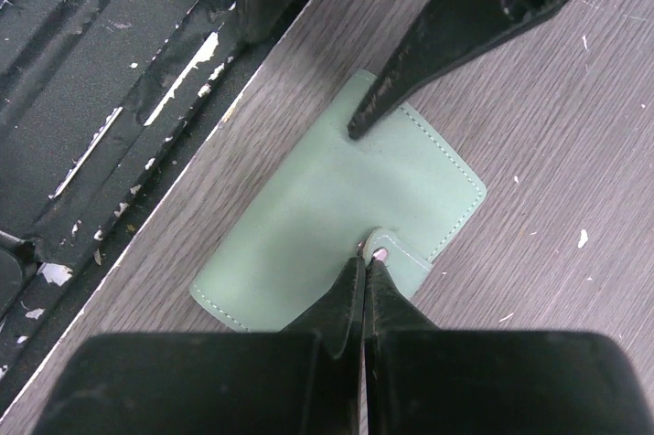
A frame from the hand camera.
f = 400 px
- Give the along-axis distance from the fingertip plane to the sage-green card holder at (388,185). [centimeters]
- About 2.7 cm.
- Is the arm lined up on the sage-green card holder at (388,185), give or take 0.9 cm?
- No
